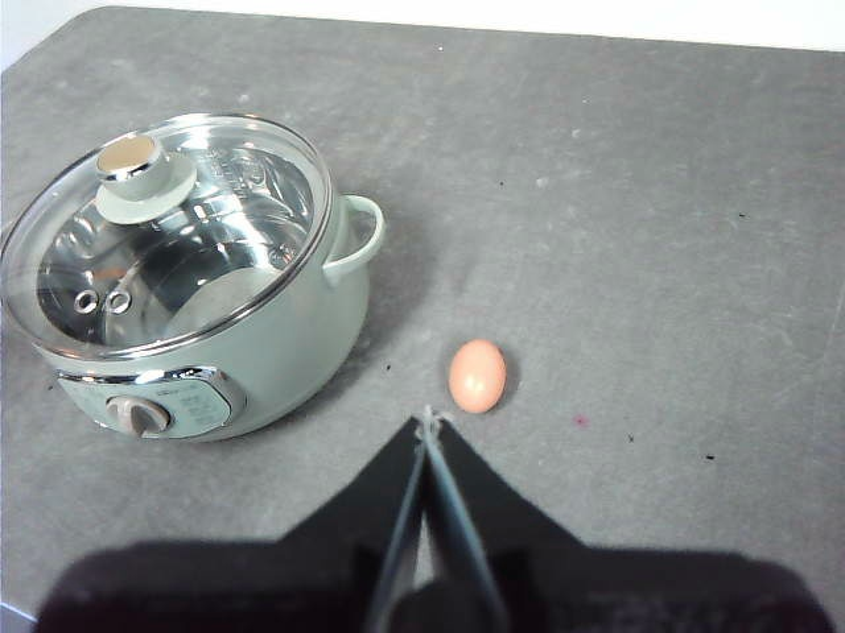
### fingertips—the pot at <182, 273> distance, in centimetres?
44.3 cm

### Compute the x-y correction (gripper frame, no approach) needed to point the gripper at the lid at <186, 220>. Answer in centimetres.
left: 20.6 cm; down: 3.6 cm

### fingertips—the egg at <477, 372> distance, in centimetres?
30.5 cm

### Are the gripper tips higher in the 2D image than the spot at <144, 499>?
yes

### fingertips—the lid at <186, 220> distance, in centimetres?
43.6 cm

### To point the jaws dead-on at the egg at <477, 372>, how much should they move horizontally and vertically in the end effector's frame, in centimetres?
right: 3.3 cm; down: 12.5 cm

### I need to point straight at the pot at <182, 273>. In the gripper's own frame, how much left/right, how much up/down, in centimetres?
left: 21.5 cm; down: 8.1 cm

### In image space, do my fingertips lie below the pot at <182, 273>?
yes

